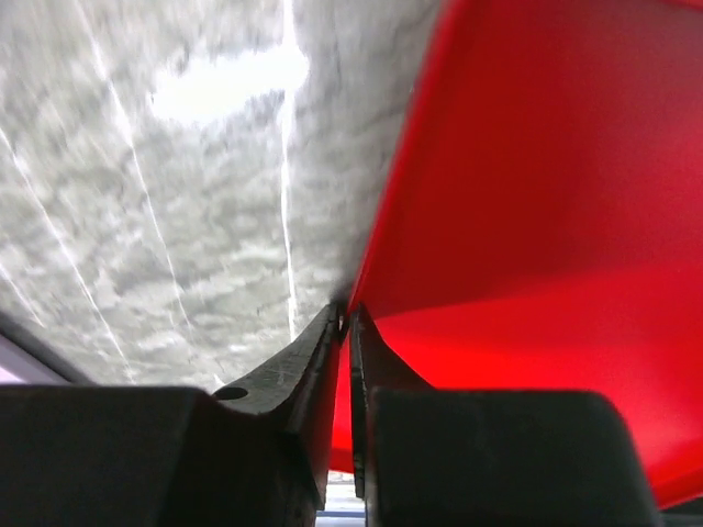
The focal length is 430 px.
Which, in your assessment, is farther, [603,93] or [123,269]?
[123,269]

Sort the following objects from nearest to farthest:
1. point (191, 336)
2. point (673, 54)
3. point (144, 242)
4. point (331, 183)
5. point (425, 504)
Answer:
point (425, 504) < point (673, 54) < point (331, 183) < point (144, 242) < point (191, 336)

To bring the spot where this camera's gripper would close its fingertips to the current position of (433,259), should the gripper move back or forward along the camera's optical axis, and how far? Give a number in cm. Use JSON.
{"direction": "back", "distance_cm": 2.3}

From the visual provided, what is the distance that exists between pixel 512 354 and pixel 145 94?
14.1 cm

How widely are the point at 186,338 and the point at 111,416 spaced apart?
152 millimetres

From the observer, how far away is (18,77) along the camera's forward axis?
0.10 meters

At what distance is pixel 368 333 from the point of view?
114 mm

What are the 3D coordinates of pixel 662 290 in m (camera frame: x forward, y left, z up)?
(0.126, -0.089, -0.009)

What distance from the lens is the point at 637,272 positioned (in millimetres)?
122

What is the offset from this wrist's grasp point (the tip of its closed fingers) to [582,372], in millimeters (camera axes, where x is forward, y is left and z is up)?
(15, -91, -24)

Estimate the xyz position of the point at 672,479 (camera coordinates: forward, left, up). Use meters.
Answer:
(0.220, -0.161, -0.112)

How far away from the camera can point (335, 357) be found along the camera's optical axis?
0.377 ft

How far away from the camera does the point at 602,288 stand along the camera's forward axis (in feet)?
0.42

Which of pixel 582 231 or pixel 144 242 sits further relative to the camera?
pixel 144 242

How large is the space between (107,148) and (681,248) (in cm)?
15.3

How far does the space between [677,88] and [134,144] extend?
0.12m

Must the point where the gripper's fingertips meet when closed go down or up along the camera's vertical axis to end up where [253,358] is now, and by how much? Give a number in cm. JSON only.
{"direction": "down", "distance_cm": 2.2}

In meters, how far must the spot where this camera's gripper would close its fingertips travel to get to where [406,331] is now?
0.02

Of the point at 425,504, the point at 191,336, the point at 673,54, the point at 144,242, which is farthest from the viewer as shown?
the point at 191,336

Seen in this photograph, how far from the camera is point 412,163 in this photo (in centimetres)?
10.4

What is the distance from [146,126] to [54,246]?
67mm

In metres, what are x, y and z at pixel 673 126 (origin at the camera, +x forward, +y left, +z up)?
(0.090, -0.066, 0.028)

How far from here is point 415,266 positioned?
0.423ft

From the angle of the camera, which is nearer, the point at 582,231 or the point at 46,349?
the point at 582,231

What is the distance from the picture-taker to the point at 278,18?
8.3cm

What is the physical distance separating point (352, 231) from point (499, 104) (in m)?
0.05

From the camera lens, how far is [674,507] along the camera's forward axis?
0.818ft
